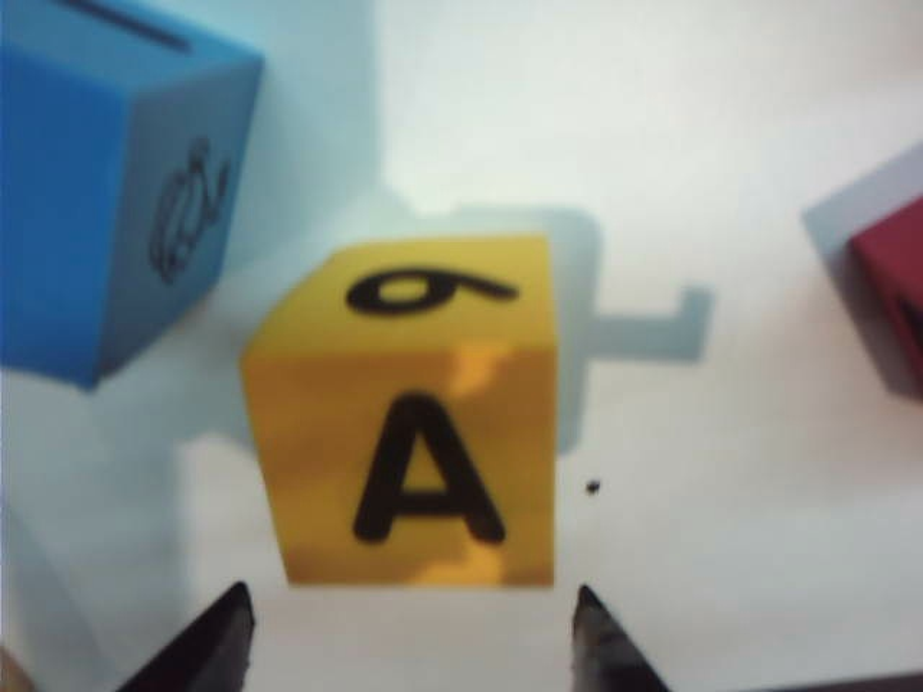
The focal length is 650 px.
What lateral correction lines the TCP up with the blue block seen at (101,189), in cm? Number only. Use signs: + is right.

-4.1

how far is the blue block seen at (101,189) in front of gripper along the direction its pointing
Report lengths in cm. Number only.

2.3

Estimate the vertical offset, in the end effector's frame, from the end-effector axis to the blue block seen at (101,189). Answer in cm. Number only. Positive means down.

-5.5

